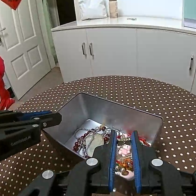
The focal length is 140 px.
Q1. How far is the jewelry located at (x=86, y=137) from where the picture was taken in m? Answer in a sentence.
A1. Seen from the camera, the jewelry located at (x=86, y=137) lies at a depth of 0.227 m.

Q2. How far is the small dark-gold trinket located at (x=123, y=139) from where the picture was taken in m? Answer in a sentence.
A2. Seen from the camera, the small dark-gold trinket located at (x=123, y=139) lies at a depth of 0.218 m.

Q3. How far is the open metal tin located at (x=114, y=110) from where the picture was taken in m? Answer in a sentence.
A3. Seen from the camera, the open metal tin located at (x=114, y=110) lies at a depth of 0.211 m.

